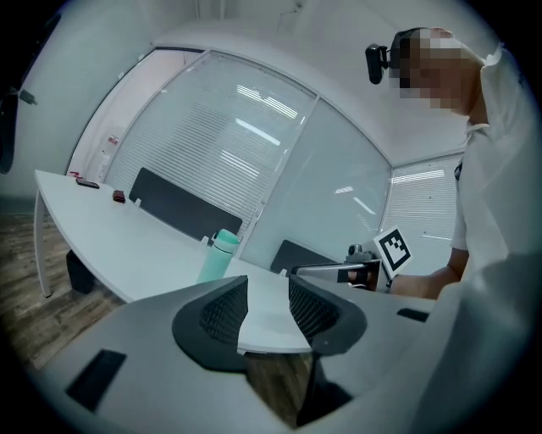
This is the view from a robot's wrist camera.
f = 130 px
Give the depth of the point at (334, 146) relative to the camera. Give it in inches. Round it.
41 inches.

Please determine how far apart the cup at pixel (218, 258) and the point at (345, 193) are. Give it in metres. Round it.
1.15 metres.

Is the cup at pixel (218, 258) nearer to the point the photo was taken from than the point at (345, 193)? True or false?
True.

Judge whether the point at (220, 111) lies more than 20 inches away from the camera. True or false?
True.

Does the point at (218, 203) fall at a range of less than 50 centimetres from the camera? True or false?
False.

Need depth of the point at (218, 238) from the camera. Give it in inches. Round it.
12 inches.

